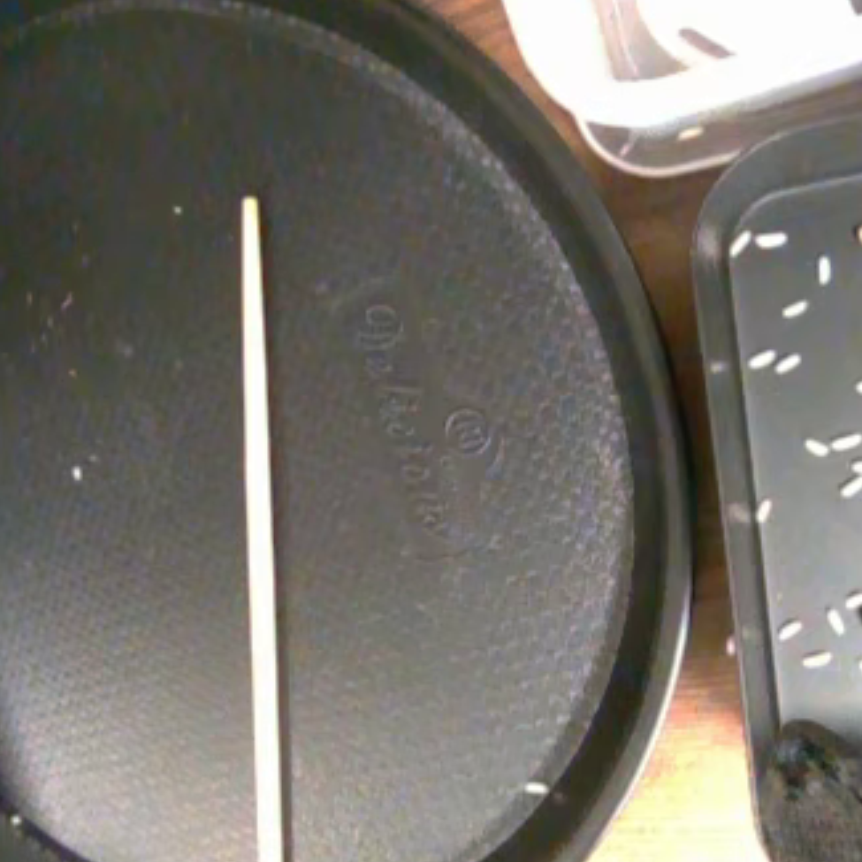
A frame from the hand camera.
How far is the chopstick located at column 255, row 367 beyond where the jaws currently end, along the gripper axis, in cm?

19.2cm

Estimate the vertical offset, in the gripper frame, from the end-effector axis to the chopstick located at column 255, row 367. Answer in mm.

21mm down

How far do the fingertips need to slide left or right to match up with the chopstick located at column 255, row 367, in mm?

32mm to the left

